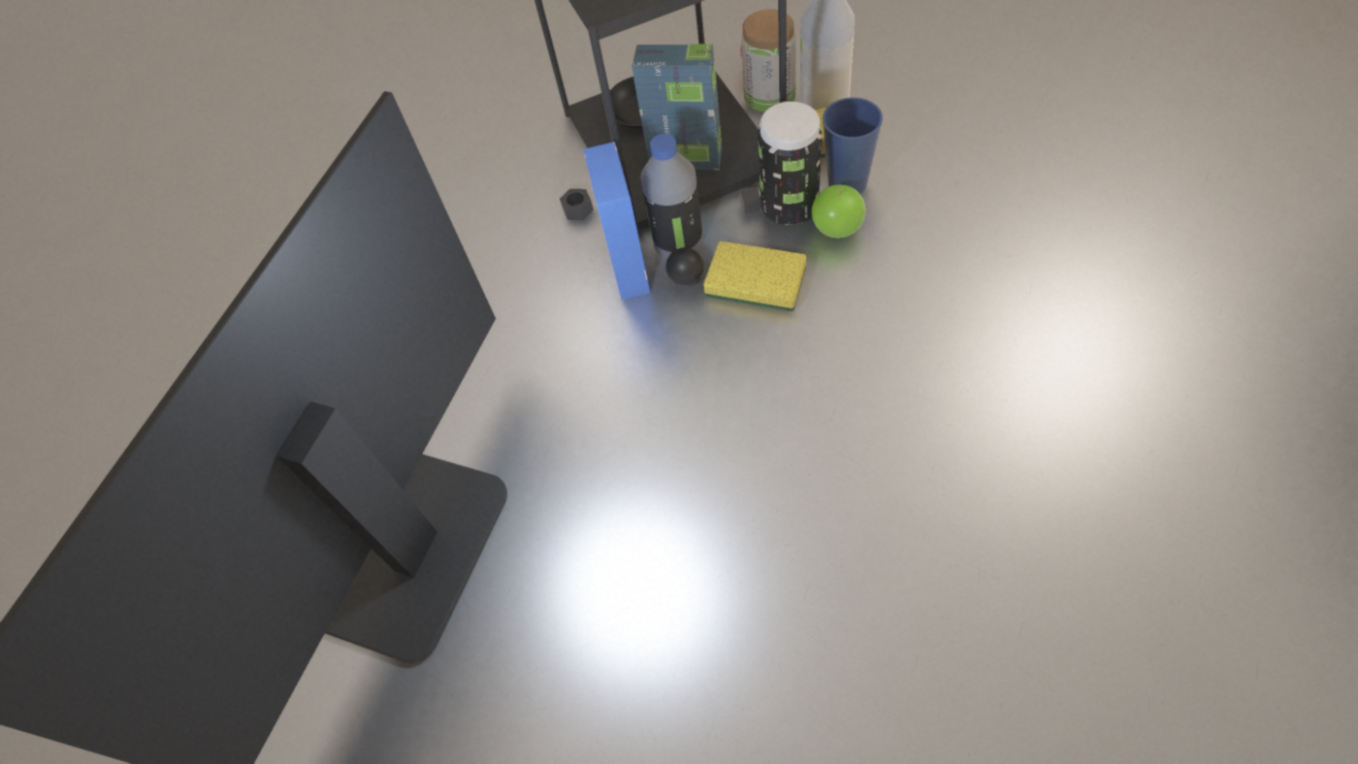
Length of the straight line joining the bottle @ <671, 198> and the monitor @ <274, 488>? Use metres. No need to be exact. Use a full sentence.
A string stretched from the bottle @ <671, 198> to the monitor @ <274, 488> would measure 0.56 meters.
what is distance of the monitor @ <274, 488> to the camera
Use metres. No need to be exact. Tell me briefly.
The camera depth at the monitor @ <274, 488> is 0.78 meters.
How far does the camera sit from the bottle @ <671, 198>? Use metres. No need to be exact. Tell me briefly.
Measured from the camera, the bottle @ <671, 198> is 1.10 meters away.
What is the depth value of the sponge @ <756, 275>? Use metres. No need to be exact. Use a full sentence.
Relative to the camera, the sponge @ <756, 275> sits at a depth of 1.14 meters.
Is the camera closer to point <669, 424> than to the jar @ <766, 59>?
Yes.
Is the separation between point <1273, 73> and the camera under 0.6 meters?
No.
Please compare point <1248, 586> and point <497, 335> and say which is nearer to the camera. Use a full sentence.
Checking point <1248, 586> against point <497, 335>, the one with less depth is point <1248, 586>.
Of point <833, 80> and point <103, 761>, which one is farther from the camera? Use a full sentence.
In this photo, of point <103, 761> and point <833, 80>, the more distant one is point <833, 80>.
